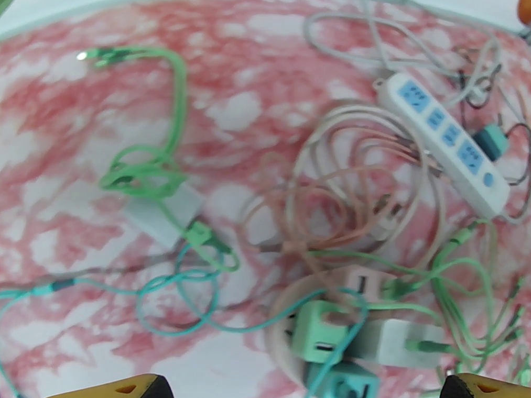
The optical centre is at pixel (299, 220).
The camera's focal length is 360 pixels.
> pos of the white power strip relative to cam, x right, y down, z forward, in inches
5.7, -3.5, 13.6
